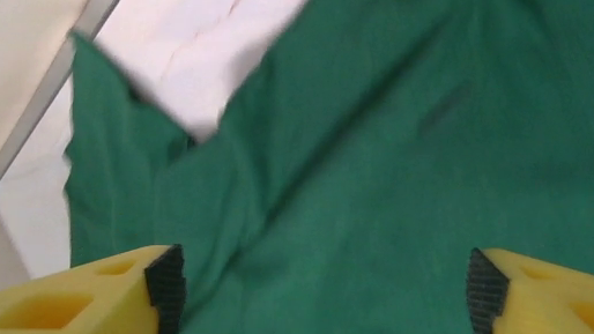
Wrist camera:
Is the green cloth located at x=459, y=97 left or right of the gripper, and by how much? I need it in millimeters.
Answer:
58 mm right
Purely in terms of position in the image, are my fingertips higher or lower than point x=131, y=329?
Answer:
higher
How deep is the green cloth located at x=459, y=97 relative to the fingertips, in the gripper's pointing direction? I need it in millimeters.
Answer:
approximately 111 mm
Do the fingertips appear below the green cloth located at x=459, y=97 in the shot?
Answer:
yes
